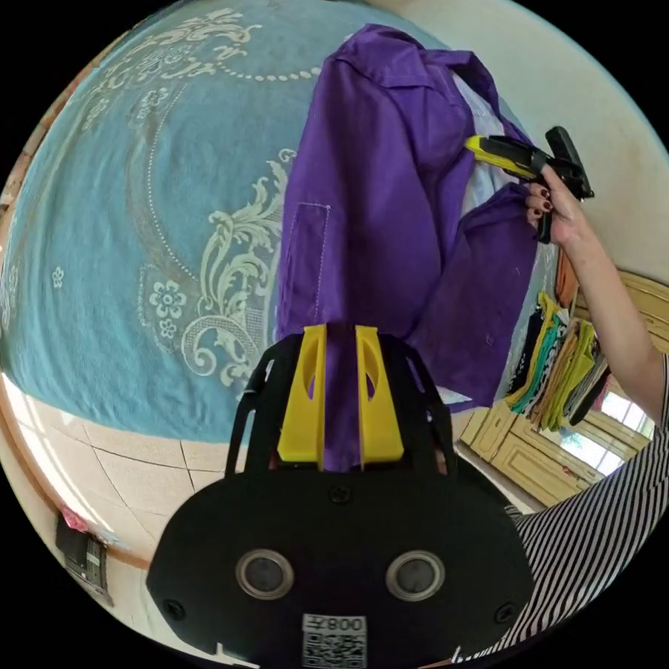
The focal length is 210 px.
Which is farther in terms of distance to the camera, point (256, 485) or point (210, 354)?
point (210, 354)

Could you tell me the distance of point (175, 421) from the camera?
18.9 cm

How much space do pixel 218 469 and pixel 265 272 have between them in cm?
108.6

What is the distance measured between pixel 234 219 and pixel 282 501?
0.21 m

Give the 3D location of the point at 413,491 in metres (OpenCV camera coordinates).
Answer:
(0.022, 0.043, 0.045)

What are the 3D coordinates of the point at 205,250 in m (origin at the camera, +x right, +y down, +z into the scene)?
(-0.121, -0.079, 0.165)

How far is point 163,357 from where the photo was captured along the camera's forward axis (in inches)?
6.74

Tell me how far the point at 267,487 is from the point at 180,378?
0.648 ft

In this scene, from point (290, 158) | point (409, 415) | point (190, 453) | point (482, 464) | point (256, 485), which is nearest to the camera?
point (256, 485)

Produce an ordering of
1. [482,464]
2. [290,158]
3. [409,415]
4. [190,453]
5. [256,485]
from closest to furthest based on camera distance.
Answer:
[256,485]
[409,415]
[290,158]
[190,453]
[482,464]

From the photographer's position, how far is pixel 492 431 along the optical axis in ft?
4.74

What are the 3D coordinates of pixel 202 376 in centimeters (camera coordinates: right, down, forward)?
(-14.0, 4.3, 19.2)

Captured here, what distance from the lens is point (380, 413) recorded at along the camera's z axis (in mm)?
74

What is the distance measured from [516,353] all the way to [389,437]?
0.69 m

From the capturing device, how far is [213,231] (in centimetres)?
16.3

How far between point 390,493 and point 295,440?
1.40 inches

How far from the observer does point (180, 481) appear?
0.77 meters

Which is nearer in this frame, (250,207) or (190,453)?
(250,207)

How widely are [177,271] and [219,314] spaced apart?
0.06m

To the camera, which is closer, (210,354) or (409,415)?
(409,415)

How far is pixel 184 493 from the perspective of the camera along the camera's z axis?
2.617 ft

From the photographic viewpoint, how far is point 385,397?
7.9 cm

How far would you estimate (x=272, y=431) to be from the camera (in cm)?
6.8
